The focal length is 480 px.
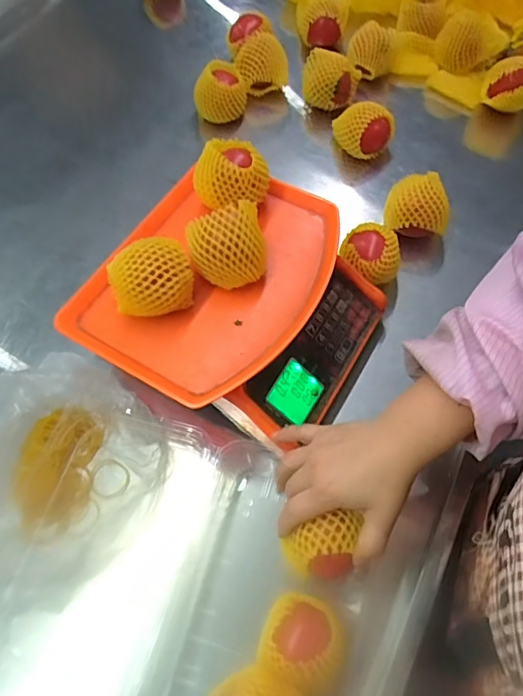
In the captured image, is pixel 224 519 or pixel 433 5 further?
pixel 433 5

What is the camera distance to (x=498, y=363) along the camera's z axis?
37.0 centimetres

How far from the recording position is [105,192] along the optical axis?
71.2cm

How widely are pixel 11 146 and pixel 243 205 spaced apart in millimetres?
527

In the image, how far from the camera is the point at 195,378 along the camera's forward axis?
0.460 meters

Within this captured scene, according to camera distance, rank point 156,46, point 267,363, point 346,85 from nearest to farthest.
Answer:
point 267,363
point 346,85
point 156,46

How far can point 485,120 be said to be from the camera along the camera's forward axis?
2.474ft

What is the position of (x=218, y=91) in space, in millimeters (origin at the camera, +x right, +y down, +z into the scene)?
(-65, -388, 726)

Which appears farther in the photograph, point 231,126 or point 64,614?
point 231,126

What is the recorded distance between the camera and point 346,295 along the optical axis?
56.2 cm

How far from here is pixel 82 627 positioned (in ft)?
1.523

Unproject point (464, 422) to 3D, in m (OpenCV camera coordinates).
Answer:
(0.163, 0.060, 0.386)

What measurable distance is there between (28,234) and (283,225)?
38.4cm

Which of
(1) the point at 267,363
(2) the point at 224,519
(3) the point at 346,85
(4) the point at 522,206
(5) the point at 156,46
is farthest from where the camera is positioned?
(5) the point at 156,46

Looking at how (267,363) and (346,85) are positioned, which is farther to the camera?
(346,85)

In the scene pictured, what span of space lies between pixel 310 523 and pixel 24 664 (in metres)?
0.301

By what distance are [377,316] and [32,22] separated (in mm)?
826

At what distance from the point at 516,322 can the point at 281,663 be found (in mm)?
324

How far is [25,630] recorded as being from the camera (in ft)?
1.512

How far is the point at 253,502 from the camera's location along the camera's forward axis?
1.680 ft

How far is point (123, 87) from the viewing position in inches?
31.80

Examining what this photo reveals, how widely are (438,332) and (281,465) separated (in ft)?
0.637

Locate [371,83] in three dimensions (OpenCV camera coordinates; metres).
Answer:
(0.183, -0.442, 0.801)
